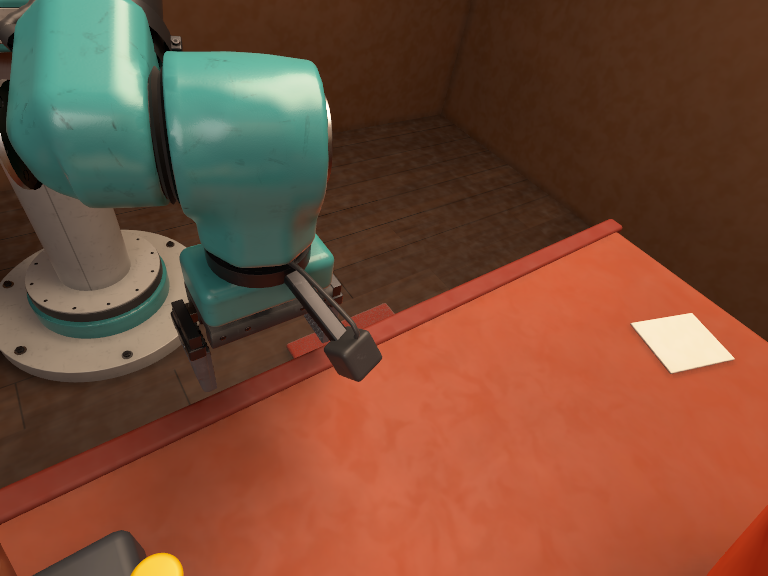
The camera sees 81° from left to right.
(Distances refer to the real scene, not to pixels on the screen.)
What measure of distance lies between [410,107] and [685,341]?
2.124m

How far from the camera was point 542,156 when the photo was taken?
6.870 ft

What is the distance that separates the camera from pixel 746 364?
20.17 inches

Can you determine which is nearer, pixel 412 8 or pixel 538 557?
pixel 538 557

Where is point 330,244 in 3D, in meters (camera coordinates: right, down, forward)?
(-0.196, -0.159, 1.634)

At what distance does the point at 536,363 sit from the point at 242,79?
14.96 inches

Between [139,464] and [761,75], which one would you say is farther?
[761,75]

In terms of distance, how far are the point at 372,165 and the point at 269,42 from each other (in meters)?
0.637

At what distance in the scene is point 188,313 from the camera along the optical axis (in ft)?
1.033

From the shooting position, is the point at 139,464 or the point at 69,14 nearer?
the point at 69,14

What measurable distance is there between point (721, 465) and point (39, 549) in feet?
1.807

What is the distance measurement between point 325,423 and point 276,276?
0.510 ft

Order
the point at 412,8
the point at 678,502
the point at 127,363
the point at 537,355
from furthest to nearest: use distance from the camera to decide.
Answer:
the point at 412,8, the point at 127,363, the point at 537,355, the point at 678,502

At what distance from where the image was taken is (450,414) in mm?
403

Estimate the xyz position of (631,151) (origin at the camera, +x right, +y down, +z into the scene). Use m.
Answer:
(0.978, -0.539, 1.763)

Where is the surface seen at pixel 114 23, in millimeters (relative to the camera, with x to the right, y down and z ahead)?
(-125, -122, 206)

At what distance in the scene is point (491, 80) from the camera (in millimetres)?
2187

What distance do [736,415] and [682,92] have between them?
1531 millimetres

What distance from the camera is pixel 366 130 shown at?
226.2cm

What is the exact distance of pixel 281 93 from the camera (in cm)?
21.1

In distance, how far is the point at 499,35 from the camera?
6.794 feet

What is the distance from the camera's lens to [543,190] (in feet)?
7.054

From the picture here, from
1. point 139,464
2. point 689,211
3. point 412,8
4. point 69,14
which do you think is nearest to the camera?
point 69,14
